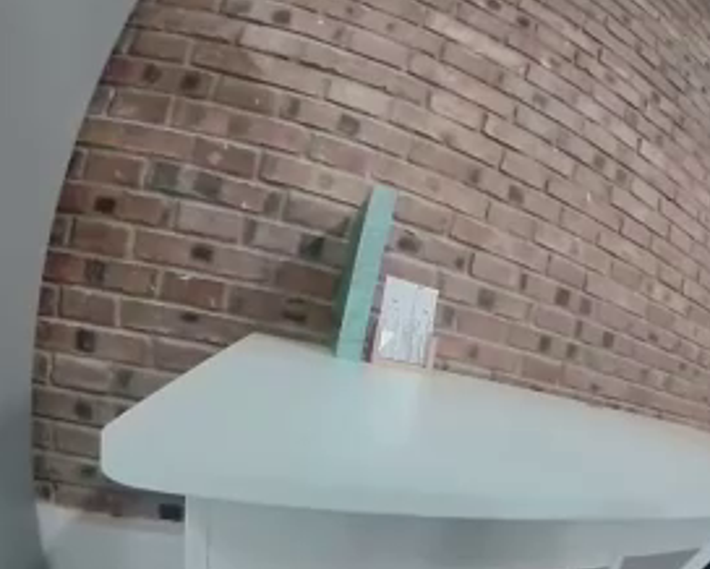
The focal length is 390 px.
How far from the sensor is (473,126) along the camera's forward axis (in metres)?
0.79

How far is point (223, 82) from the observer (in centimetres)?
70.8

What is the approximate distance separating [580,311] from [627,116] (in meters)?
0.53

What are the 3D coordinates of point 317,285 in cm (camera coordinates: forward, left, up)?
(72.1, 6.6, -0.2)

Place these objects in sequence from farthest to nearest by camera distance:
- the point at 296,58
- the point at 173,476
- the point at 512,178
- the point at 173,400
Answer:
the point at 512,178 → the point at 296,58 → the point at 173,400 → the point at 173,476

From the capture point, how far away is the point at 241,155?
70.9 centimetres

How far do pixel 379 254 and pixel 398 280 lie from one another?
7.1 cm

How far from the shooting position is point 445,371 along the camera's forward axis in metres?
0.73

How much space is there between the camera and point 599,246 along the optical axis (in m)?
0.83

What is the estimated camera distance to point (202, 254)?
690mm

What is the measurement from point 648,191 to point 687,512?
0.98 meters

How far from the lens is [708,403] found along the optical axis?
910 mm

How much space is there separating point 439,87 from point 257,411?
762mm

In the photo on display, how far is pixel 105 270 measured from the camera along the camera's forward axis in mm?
660

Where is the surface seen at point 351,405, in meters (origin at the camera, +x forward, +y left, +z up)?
(0.267, 0.005, -0.083)

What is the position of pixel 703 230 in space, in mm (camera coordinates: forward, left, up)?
(911, -987, 233)

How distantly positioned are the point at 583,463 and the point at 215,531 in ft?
0.79

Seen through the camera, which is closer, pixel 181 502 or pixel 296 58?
pixel 181 502

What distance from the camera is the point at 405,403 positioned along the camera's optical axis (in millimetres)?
314

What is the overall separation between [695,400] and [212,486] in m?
1.36

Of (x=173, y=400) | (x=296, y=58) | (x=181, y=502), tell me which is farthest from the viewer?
(x=296, y=58)

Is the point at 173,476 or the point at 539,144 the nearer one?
the point at 173,476
